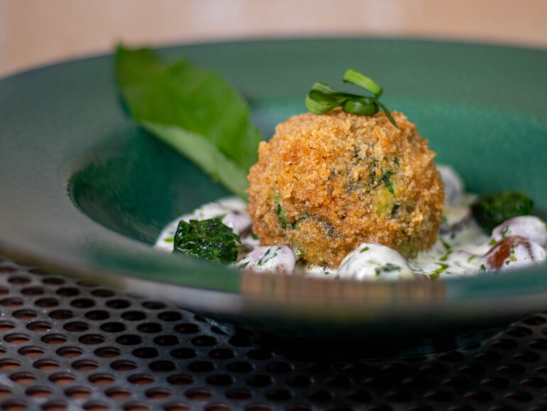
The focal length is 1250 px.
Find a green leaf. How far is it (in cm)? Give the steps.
Position in the image: (190, 113)
Edge pixels: (116, 50), (251, 164)
Apparent span = √((251 − 116)² + (164 − 50)²) = 177 px
Actual span ≈ 5.7 cm
Distance from the camera = focal length × actual span ÷ apparent span = 1250 × 5.7 ÷ 177 = 40.3 cm
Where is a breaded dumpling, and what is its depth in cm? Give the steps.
Position in the image: (344, 187)
Edge pixels: (250, 187), (442, 187)
Apparent span = 442 − 250 = 192 px
Actual span ≈ 5.3 cm
Distance from the camera = focal length × actual span ÷ apparent span = 1250 × 5.3 ÷ 192 = 34.5 cm
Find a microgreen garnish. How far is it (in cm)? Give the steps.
Position in the image: (347, 99)
Edge pixels: (306, 96), (386, 107)
Apparent span = √((386 − 306)² + (107 − 96)²) = 81 px
Actual span ≈ 2.2 cm
Distance from the camera = focal length × actual span ÷ apparent span = 1250 × 2.2 ÷ 81 = 34.0 cm
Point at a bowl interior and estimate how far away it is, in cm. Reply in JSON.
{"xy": [457, 139], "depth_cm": 41.8}
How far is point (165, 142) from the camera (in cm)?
40.1
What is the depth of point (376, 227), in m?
0.34
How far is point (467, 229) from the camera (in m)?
0.39
